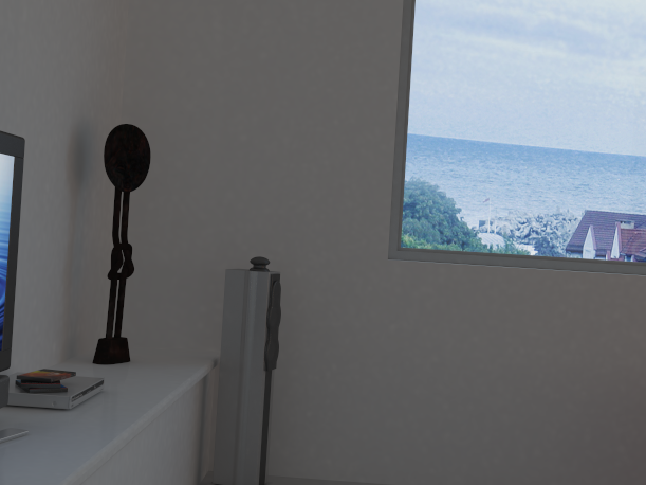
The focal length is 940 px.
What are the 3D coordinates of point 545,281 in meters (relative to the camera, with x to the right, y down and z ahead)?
(1.18, 0.21, 5.02)

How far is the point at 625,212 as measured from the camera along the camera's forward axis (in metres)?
5.13

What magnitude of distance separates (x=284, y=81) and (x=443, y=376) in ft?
5.93

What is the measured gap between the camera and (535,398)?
16.5ft

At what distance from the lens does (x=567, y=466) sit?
5025 mm

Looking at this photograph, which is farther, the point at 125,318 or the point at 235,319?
the point at 125,318

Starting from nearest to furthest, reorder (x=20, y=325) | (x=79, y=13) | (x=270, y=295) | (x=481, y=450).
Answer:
(x=20, y=325)
(x=79, y=13)
(x=270, y=295)
(x=481, y=450)

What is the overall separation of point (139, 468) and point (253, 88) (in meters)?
2.37

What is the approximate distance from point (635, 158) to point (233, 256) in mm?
2261

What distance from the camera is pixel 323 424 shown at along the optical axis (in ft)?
16.7

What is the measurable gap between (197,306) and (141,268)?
371 millimetres

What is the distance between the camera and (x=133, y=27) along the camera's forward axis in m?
5.11

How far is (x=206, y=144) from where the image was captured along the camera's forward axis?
16.7 ft

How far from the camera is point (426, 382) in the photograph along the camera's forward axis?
505 centimetres

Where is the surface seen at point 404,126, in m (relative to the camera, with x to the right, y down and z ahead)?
(0.45, -0.64, 5.16)

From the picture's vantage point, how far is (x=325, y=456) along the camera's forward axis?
508cm

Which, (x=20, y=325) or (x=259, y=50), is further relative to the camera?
(x=259, y=50)

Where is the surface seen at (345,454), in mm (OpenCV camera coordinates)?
(119, 1139, 5071)

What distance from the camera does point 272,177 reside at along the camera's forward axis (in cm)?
508

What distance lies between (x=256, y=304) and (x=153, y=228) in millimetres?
851

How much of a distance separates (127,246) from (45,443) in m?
1.75

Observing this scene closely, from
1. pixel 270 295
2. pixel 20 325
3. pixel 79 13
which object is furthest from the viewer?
pixel 270 295

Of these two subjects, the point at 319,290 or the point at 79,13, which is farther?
the point at 319,290
